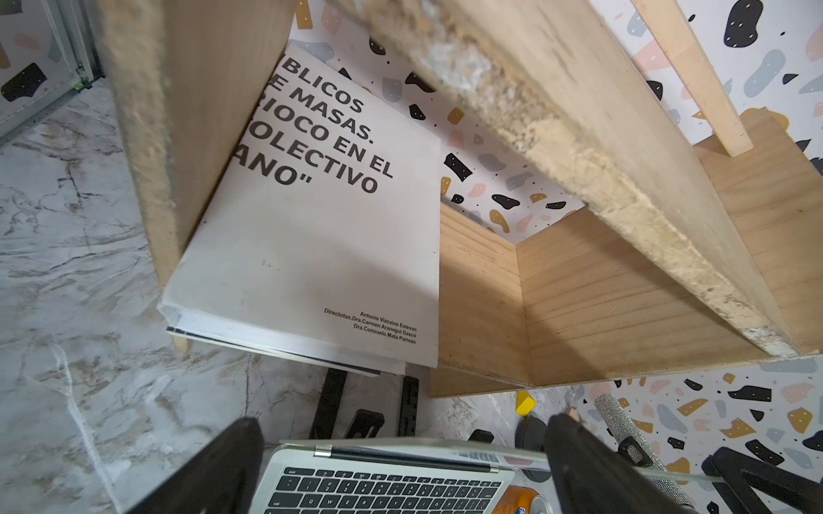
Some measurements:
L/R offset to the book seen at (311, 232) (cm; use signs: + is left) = +6
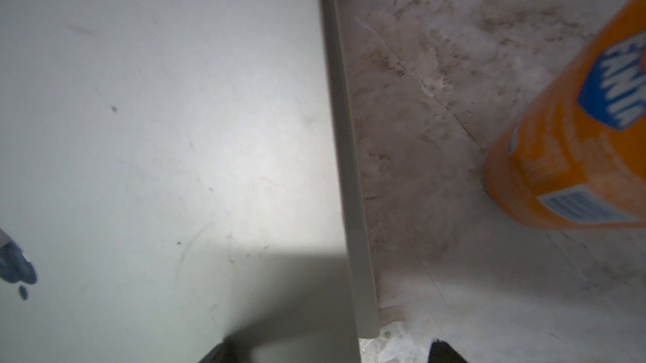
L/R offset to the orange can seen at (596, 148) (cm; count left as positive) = -7
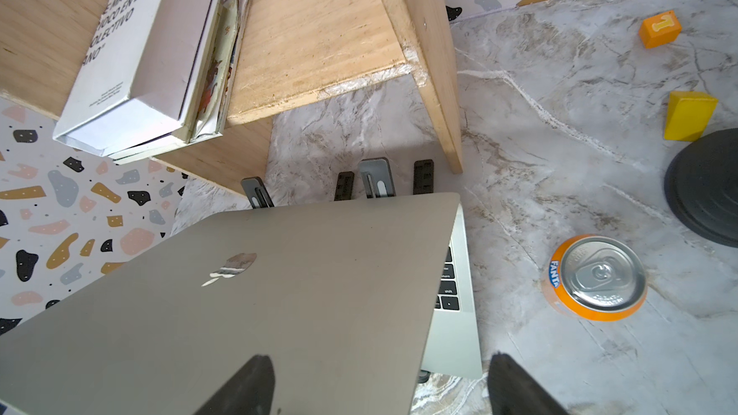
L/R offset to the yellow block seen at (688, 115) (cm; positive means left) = -33
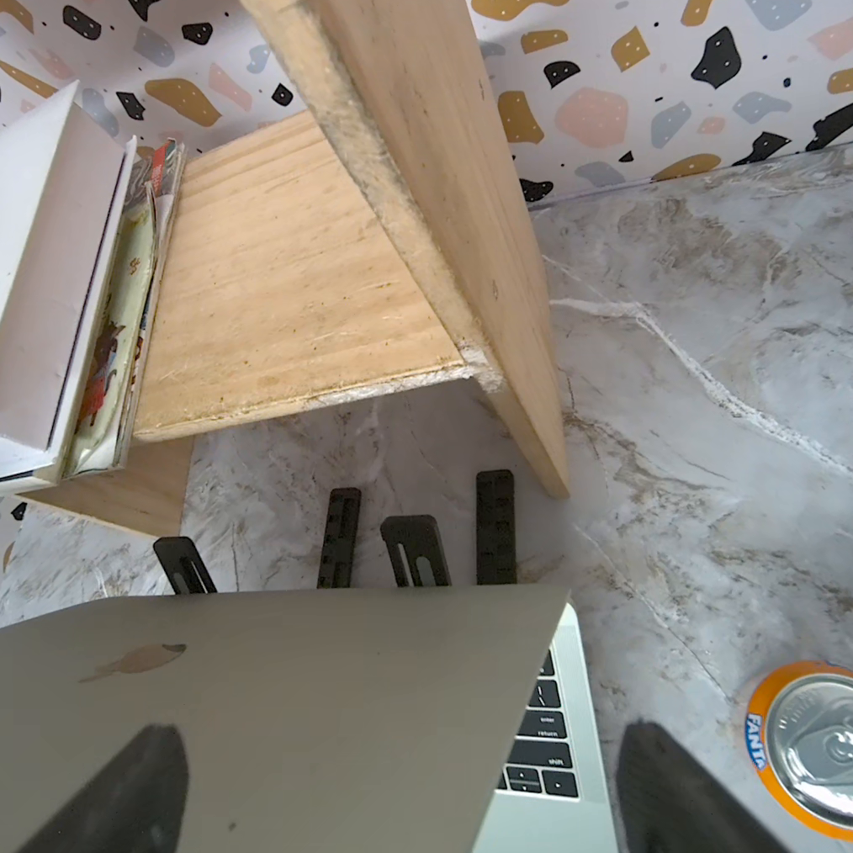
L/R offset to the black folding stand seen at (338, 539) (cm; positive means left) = +6
